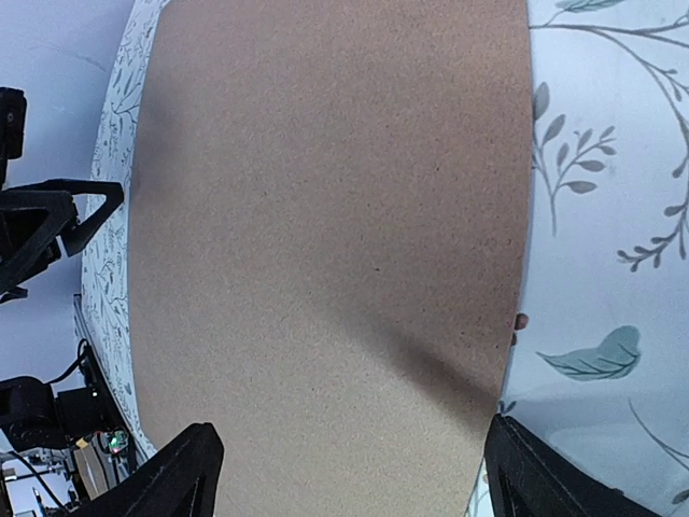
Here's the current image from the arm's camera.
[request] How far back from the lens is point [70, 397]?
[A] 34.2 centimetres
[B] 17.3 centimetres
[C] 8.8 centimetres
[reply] A
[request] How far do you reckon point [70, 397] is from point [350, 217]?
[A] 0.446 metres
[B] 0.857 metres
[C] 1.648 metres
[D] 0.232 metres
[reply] A
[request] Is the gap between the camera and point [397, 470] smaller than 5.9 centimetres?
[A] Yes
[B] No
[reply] B
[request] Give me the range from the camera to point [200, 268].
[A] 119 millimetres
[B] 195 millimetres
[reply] B
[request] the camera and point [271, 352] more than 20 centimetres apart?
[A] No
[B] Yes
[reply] A
